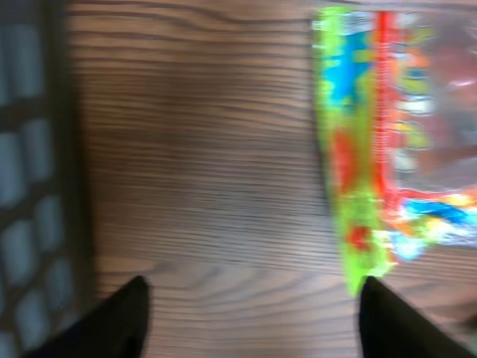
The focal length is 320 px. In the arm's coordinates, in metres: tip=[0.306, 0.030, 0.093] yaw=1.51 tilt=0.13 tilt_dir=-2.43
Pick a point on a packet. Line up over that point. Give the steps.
Packet: at (441, 89)
Where the gripper would land: (263, 173)
Offset right in the picture ~ 0.080 m
Offset up in the picture ~ 0.054 m
Picture right, in the arm's axes = (cos(yaw), sin(yaw)) = (cos(1.51), sin(1.51)) = (0.061, 0.998)
Picture up, in the arm's axes = (-sin(yaw), cos(yaw)) = (-0.998, 0.061)
Move = offset right * picture right + offset up * picture up = 0.080 * (0.061, 0.998) + 0.054 * (-0.998, 0.061) = (-0.049, 0.083) m
Goal = tip + move = (0.306, 0.030) + (-0.049, 0.083) = (0.257, 0.113) m
Distance to move = sqrt((-0.049)**2 + 0.083**2) = 0.096 m
Already lined up (within 0.02 m)? 0.096 >= 0.02, so no
